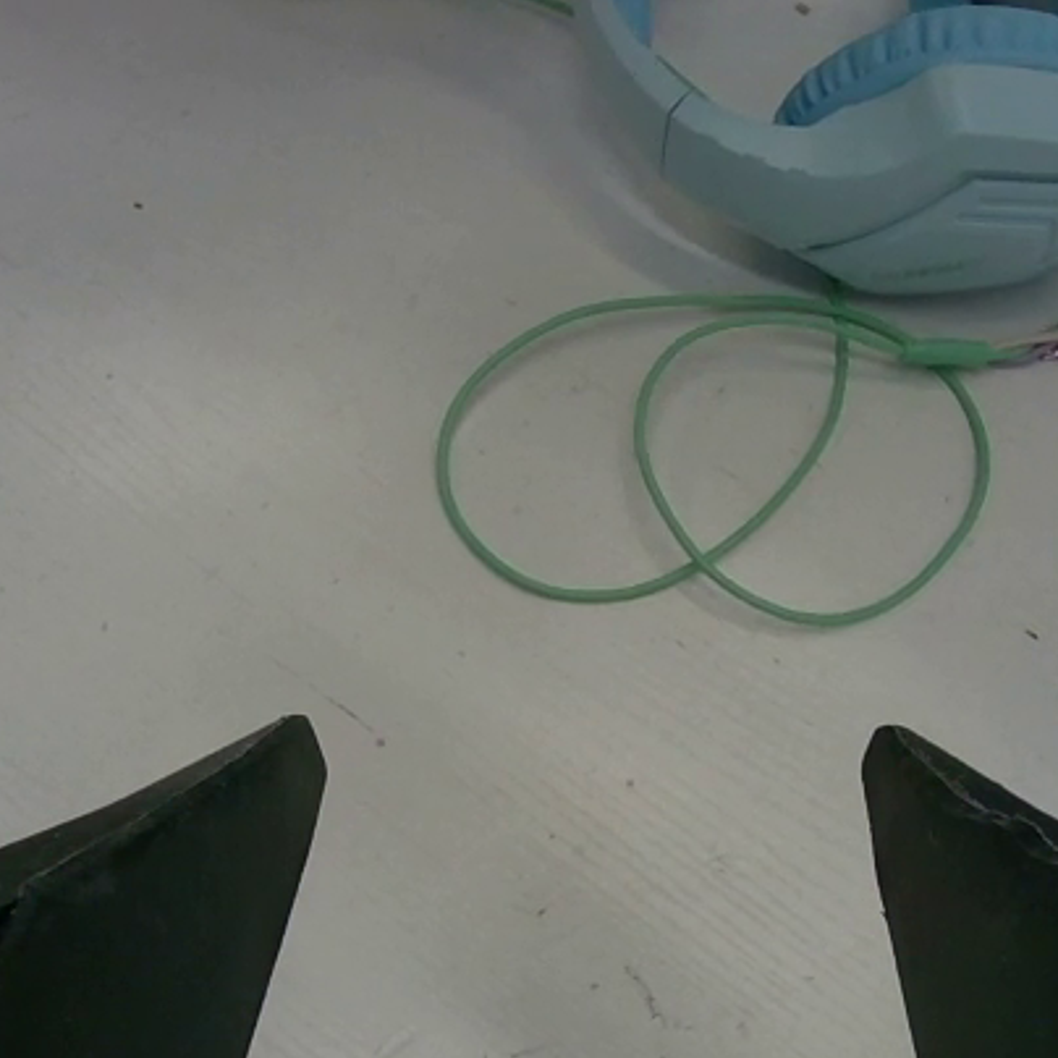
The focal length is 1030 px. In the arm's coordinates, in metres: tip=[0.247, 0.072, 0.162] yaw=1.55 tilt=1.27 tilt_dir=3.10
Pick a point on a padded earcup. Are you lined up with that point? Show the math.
Padded earcup: at (886, 58)
Going straight down, the gripper lands at: (572, 892)
Error right in the picture ≈ 0.080 m
Error up in the picture ≈ 0.221 m
Picture right, in the arm's axes = (cos(yaw), sin(yaw)) = (cos(1.55), sin(1.55)) = (0.021, 1.000)
Picture up, in the arm's axes = (-sin(yaw), cos(yaw)) = (-1.000, 0.021)
Move = error right × picture right + error up × picture up = 0.080 × (0.021, 1.000) + 0.221 × (-1.000, 0.021) = (-0.219, 0.085) m
Target = tip + move = (0.247, 0.072) + (-0.219, 0.085) = (0.028, 0.157) m
Distance to move = √((-0.219)² + 0.085²) = 0.235 m
Lined up (within 0.02 m)? 0.235 ≥ 0.02, so no
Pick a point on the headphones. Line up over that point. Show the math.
Headphones: at (975, 147)
Going straight down, the gripper lands at: (572, 892)
Error right in the picture ≈ 0.104 m
Error up in the picture ≈ 0.191 m
Picture right, in the arm's axes = (cos(yaw), sin(yaw)) = (cos(1.55), sin(1.55)) = (0.021, 1.000)
Picture up, in the arm's axes = (-sin(yaw), cos(yaw)) = (-1.000, 0.021)
Move = error right × picture right + error up × picture up = 0.104 × (0.021, 1.000) + 0.191 × (-1.000, 0.021) = (-0.189, 0.108) m
Target = tip + move = (0.247, 0.072) + (-0.189, 0.108) = (0.058, 0.180) m
Distance to move = √((-0.189)² + 0.108²) = 0.218 m
Lined up before moving (within 0.02 m)? 0.218 ≥ 0.02, so no
